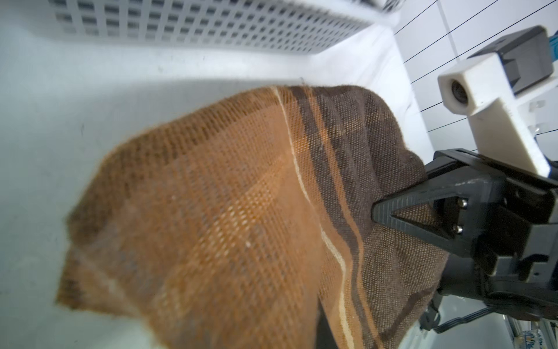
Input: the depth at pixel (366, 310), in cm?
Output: 15
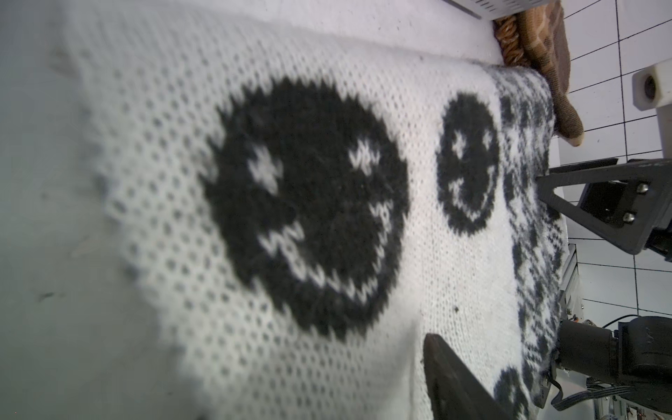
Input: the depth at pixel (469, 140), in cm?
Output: 14
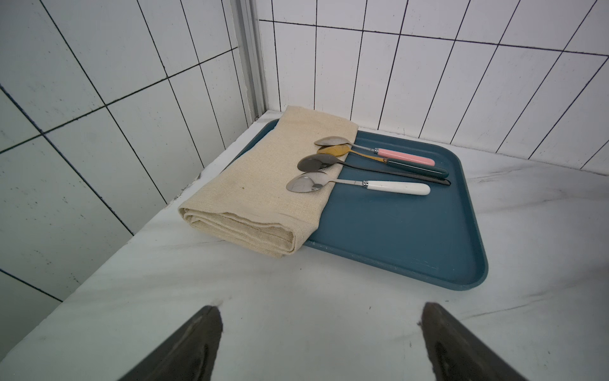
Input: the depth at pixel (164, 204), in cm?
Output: 33
